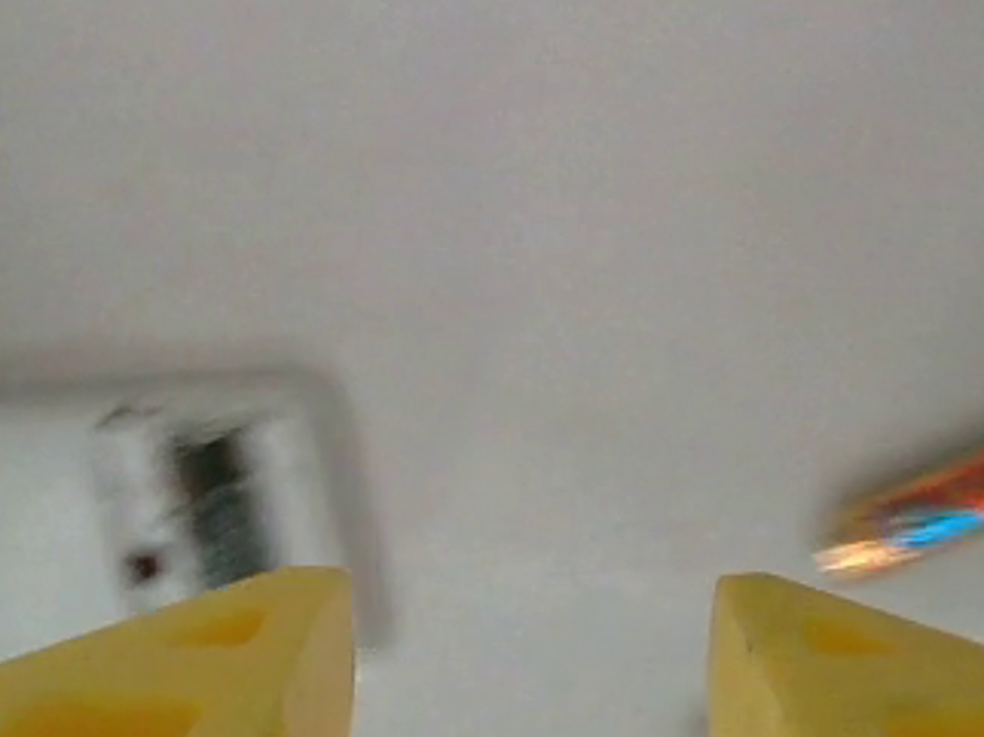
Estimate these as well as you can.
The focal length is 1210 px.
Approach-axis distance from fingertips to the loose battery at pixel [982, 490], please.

Looks like 5.2 cm.

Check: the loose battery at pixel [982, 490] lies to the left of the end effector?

nope

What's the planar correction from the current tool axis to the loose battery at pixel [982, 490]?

The gripper should go 5.8 cm to the right and 3.0 cm down.

